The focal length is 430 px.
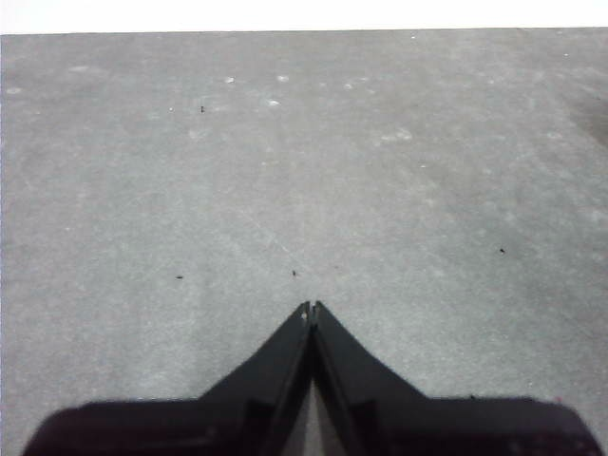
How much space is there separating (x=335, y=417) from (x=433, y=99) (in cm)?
47.5

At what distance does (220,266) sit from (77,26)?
0.567 meters

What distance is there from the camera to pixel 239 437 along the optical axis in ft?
0.170

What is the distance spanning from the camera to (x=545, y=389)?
0.729ft

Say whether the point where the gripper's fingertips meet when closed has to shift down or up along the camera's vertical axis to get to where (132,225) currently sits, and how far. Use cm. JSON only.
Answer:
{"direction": "up", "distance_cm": 2.9}

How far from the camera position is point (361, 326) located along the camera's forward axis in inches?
9.76

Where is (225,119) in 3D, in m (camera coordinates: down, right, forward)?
(-0.114, -0.089, 0.447)

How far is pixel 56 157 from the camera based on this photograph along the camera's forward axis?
37.6 centimetres

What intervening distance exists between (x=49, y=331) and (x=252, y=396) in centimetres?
20.9

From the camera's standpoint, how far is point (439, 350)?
0.238 meters

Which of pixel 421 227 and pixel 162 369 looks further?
pixel 421 227

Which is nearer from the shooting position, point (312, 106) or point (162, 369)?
point (162, 369)

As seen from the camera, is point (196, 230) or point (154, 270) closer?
point (154, 270)

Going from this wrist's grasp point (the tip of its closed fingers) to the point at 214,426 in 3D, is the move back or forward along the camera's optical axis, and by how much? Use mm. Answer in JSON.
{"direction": "back", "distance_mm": 80}

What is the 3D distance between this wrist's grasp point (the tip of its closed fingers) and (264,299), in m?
0.132

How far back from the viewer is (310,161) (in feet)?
1.269

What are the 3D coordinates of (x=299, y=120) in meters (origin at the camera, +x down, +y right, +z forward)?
(-0.114, -0.012, 0.451)

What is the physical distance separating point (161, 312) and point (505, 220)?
0.253 m

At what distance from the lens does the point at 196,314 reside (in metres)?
0.250

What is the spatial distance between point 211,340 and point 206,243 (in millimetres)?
81

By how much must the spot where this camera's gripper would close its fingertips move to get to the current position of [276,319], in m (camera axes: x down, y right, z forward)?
(0.026, -0.020, 0.117)

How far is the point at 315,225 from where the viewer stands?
31.7 cm

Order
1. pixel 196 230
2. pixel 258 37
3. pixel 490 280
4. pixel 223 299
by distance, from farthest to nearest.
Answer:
pixel 258 37, pixel 196 230, pixel 490 280, pixel 223 299

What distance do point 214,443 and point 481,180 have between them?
36.3 centimetres

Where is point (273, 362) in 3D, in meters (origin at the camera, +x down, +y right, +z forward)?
(0.028, -0.008, 0.092)

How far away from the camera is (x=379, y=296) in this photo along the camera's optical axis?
0.872 feet

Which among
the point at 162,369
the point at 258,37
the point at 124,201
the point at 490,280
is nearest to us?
the point at 162,369
